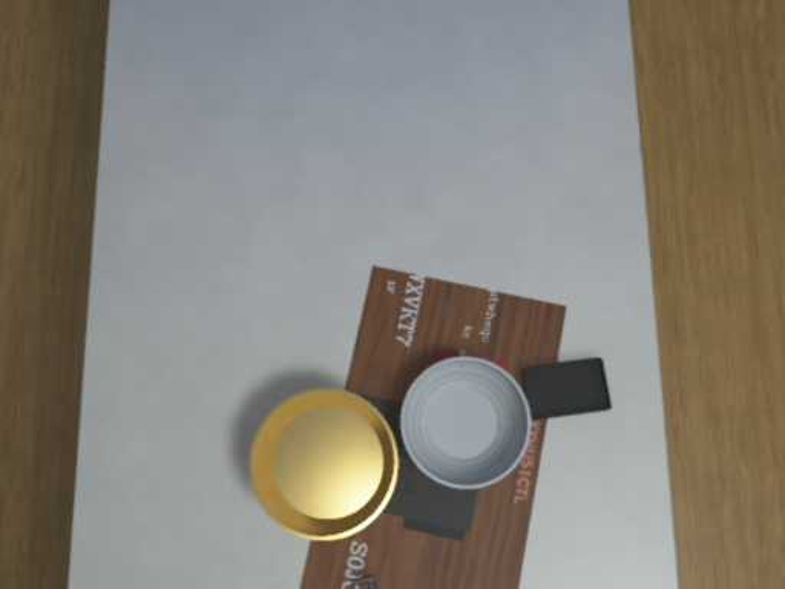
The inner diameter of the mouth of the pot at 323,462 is 14.3cm.
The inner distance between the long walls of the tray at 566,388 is 5.5cm.
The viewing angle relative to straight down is 12°.
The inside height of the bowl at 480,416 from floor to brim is 3.8cm.
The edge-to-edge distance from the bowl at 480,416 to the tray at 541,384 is 1.6cm.
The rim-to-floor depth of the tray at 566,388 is 0.8cm.
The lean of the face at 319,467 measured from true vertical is 90°.
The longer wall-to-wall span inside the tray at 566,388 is 8.7cm.
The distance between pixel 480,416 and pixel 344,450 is 15.2cm.
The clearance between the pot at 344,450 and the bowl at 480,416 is 1.0cm.
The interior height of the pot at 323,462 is 5.7cm.
